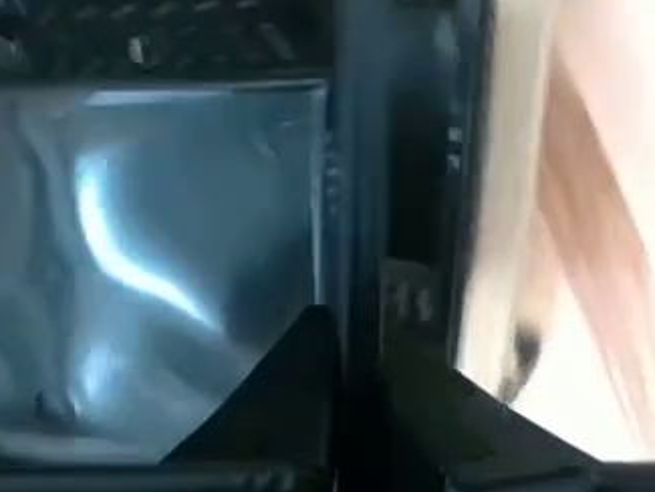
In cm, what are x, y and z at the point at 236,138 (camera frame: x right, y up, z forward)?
(-2.4, 2.8, 17.0)

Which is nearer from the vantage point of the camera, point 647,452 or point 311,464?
point 311,464

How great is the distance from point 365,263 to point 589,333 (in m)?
0.156

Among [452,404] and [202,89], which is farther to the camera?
[202,89]

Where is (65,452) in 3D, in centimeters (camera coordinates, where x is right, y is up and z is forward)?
(-7.9, -6.2, 19.1)

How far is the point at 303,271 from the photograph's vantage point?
167mm

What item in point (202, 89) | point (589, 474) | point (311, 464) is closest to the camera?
point (589, 474)

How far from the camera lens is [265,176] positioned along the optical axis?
0.551 ft

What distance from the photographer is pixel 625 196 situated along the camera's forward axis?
210 mm

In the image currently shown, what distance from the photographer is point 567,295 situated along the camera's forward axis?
22.5 centimetres

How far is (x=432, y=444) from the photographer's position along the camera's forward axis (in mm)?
65

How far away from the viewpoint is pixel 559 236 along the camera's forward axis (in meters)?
0.223

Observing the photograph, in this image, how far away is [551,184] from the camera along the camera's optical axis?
0.731ft

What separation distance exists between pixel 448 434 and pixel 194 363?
0.125 metres

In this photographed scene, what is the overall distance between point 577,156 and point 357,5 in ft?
0.495

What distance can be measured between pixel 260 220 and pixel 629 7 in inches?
5.19

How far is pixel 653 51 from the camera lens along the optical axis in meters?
0.201
